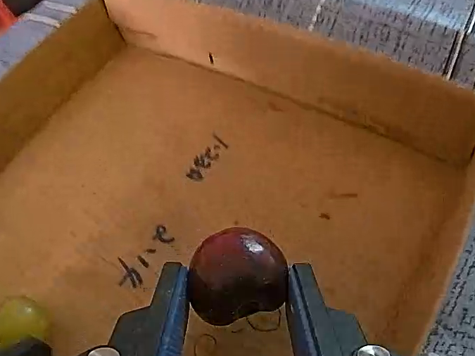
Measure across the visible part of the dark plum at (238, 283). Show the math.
True span ≈ 2.5 cm
Edges: (222, 230), (248, 316)
Apparent span = √((248 − 222)² + (316 − 230)²) = 90 px
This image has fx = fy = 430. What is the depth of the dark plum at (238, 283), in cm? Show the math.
Distance = focal length × true span / apparent span = 430 × 2.5 / 90 = 11.9 cm
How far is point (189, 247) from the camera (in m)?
0.157
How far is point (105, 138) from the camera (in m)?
0.198
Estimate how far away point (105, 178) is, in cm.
18.4
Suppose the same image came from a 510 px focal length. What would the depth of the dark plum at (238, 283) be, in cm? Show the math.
Distance = focal length × true span / apparent span = 510 × 2.5 / 90 = 14.2 cm
